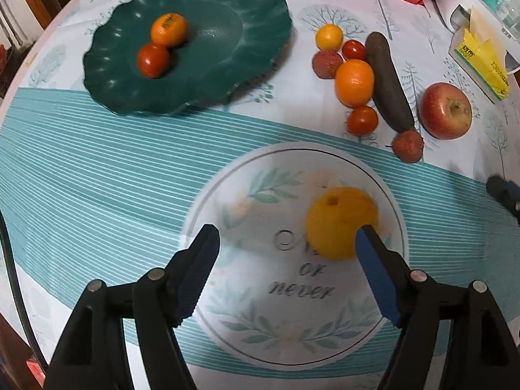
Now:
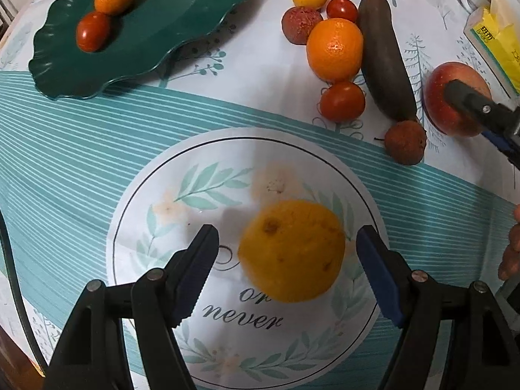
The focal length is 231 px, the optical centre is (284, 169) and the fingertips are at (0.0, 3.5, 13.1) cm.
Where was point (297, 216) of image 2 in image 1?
[338, 204]
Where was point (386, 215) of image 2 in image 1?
[401, 202]
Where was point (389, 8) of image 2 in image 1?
[387, 43]
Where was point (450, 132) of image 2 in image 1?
[441, 137]
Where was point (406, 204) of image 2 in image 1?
[414, 193]
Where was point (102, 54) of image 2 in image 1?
[164, 81]
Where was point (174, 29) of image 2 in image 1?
[230, 64]
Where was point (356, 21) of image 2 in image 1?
[365, 59]
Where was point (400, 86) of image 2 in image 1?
[401, 107]
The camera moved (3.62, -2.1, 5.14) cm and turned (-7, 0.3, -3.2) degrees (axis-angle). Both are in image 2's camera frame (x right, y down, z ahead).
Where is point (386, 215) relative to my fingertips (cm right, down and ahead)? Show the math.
In image 1: (401, 202)
Lens distortion: significant, but it mostly cancels in the depth
Without the rotation = (401, 202) rotated by (7, -0.3, 3.2) degrees = (397, 180)
Parallax in y = 180 − 215 = -35 px
Pixels from centre = 180 − 169 = 11 px
Depth = (focal length × move down − pixels from centre × move ahead) ÷ parallax = (231 × (-2.1) − 11 × 5.14) ÷ (-35) = (-485.1 − 56.54) ÷ (-35) = -541.64 ÷ (-35) = 15.5 cm
Right of the camera ≈ 7.4 cm
Down from the camera ≈ 3.4 cm
Offset = (right, down, depth) − fingertips = (7.4, 3.4, 15.5) − (0.0, 3.5, 13.1) = (7.4, -0.1, 2.4) cm
Between the fingers? no
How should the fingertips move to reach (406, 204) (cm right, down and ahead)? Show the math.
In image 1: (414, 193)
Lens distortion: significant, but it mostly cancels in the depth
Without the rotation = (414, 193) rotated by (7, -0.3, 3.2) degrees = (411, 172)
Parallax in y = 172 − 204 = -32 px
Pixels from centre = 172 − 169 = 3 px
Depth = (focal length × move down − pixels from centre × move ahead) ÷ parallax = (231 × (-2.1) − 3 × 5.14) ÷ (-32) = (-485.1 − 15.42) ÷ (-32) = -500.52 ÷ (-32) = 15.6 cm
Right of the camera ≈ 9.2 cm
Down from the camera ≈ 2.6 cm
Offset = (right, down, depth) − fingertips = (9.2, 2.6, 15.6) − (0.0, 3.5, 13.1) = (9.2, -0.9, 2.5) cm
Between the fingers? no
